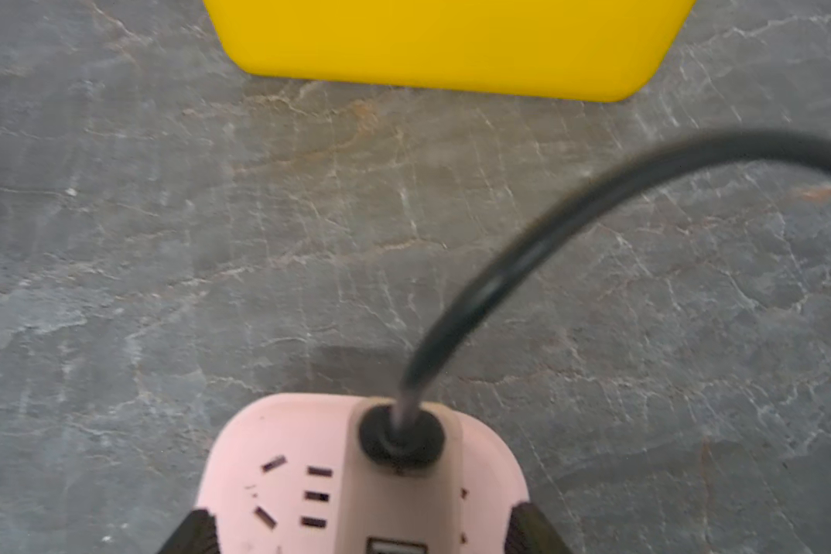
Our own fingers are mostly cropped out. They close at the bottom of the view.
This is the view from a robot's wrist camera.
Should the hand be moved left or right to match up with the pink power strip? Looks like left.
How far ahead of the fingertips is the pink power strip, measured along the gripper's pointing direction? Estimated 29 mm.
